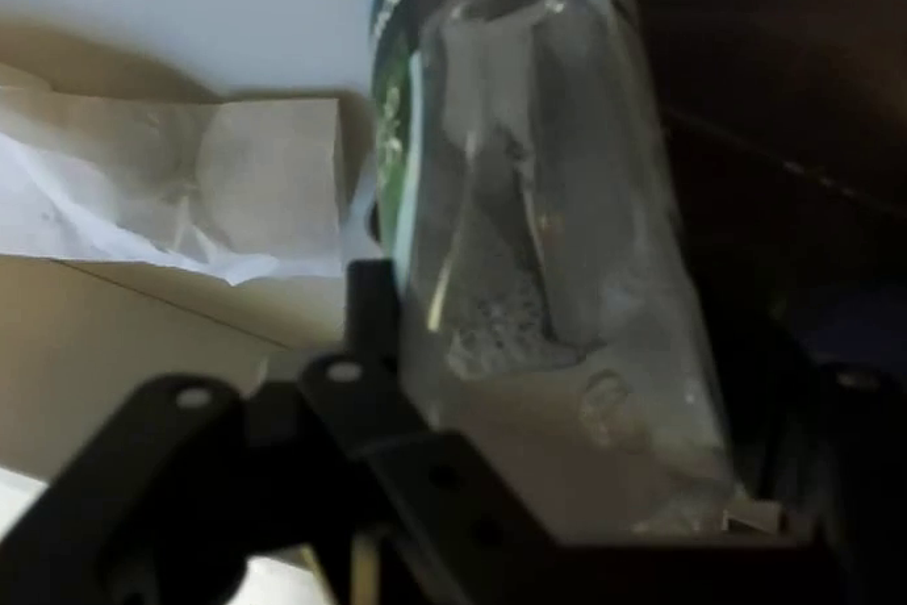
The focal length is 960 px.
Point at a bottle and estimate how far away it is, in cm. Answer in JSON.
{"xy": [556, 357], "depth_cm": 14.2}
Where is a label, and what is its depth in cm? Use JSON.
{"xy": [398, 130], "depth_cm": 16.6}
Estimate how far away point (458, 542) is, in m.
0.09
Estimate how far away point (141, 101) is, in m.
0.35
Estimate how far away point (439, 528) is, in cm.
8.8
